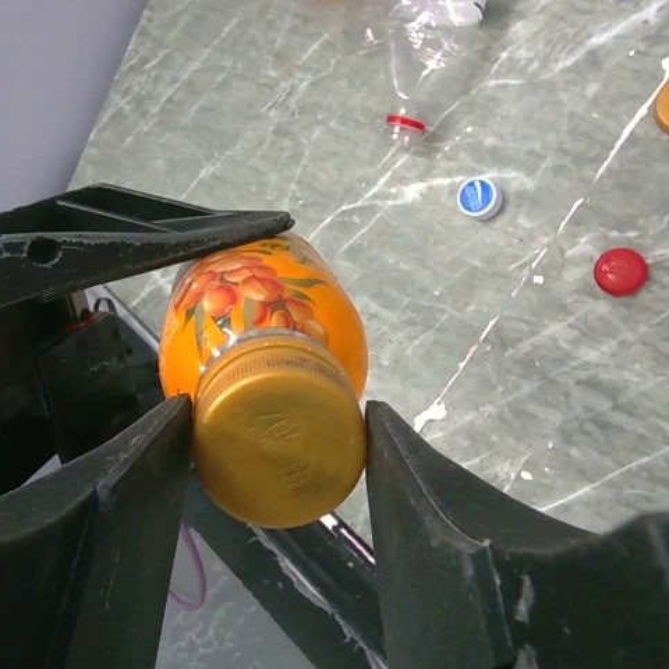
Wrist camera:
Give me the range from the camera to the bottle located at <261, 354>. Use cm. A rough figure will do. approximately 14cm
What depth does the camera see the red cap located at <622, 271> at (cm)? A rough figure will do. approximately 40cm
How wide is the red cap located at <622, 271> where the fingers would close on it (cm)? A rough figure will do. approximately 3cm
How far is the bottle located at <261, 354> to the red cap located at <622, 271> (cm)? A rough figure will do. approximately 35cm
